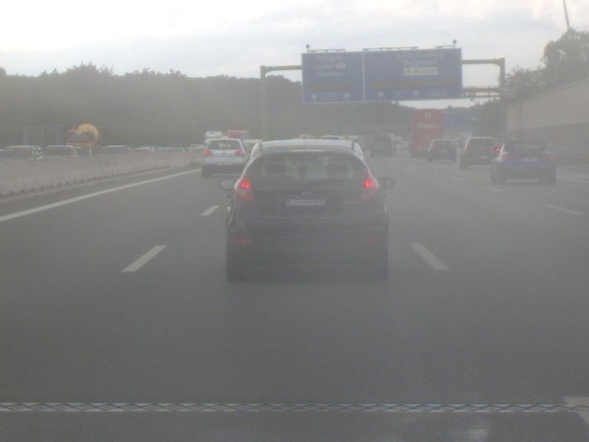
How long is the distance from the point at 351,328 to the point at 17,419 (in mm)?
5654

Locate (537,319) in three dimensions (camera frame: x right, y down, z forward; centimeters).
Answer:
(196, 79, 1790)

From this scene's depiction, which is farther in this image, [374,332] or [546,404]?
[374,332]

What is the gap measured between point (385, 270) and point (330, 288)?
1.80 feet

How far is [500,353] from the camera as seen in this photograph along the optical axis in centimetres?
1522

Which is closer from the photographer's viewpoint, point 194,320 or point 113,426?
point 113,426

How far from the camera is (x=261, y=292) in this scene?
68.3ft

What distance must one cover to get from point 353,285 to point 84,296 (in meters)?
2.59

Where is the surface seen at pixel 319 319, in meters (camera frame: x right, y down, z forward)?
(0.20, 0.79, 17.86)

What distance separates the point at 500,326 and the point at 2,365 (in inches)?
183

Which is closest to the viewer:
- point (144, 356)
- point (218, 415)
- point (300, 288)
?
point (218, 415)

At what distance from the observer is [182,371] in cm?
1416

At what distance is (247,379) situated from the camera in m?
13.5

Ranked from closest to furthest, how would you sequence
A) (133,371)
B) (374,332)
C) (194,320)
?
(133,371), (374,332), (194,320)

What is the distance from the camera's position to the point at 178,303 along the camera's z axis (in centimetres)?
1952

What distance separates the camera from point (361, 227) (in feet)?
67.8

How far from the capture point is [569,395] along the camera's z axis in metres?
12.7

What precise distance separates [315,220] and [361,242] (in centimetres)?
49

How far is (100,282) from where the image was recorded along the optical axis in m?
22.5

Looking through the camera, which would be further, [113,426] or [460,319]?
[460,319]

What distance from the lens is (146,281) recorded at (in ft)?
73.5

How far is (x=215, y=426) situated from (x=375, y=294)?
29.6ft

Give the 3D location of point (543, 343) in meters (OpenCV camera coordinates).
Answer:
(1.78, 0.87, 15.91)
